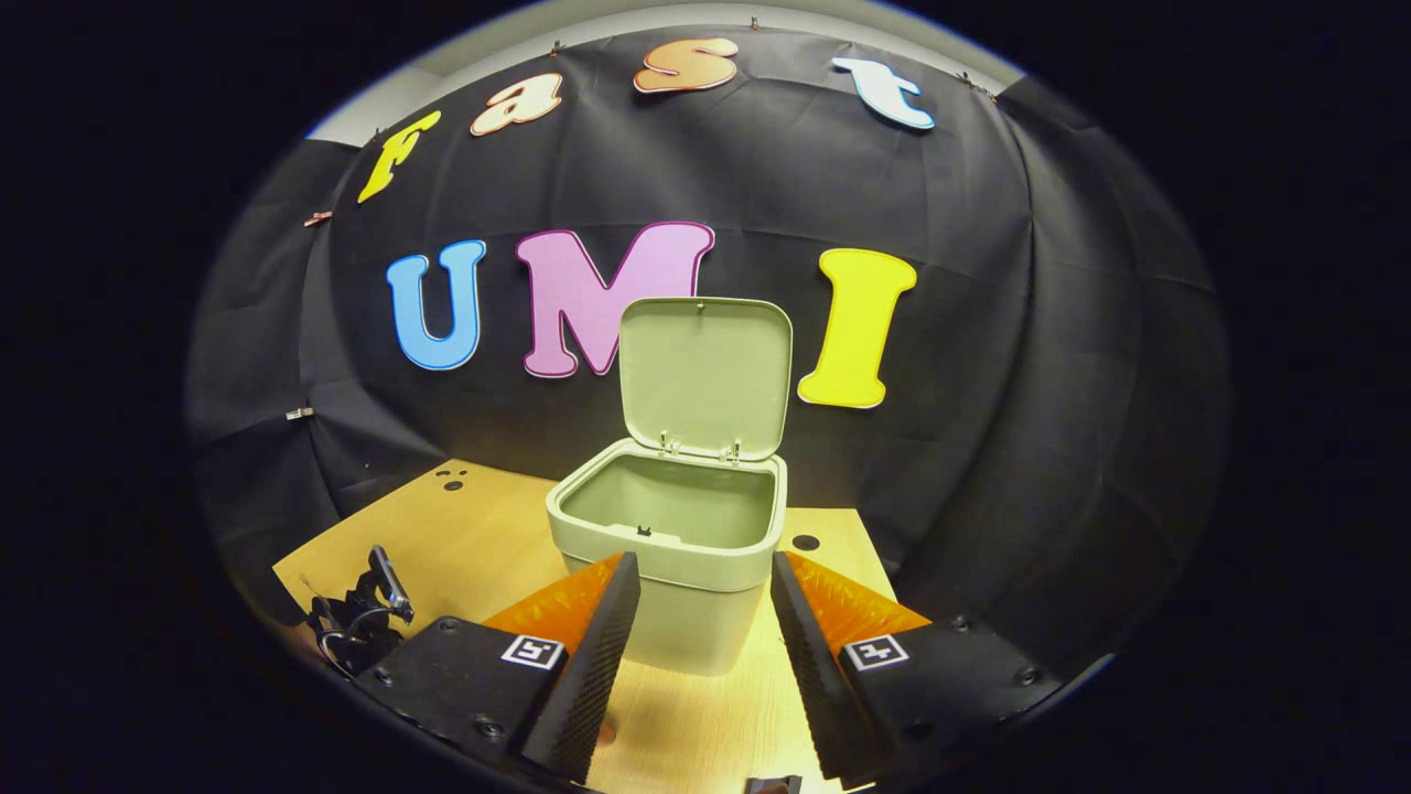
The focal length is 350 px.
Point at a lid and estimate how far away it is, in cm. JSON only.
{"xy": [706, 375], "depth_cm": 37.8}
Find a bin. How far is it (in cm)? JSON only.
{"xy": [661, 551], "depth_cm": 23.0}
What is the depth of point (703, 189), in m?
0.441
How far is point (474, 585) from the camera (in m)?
0.418
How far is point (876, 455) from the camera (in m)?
0.613
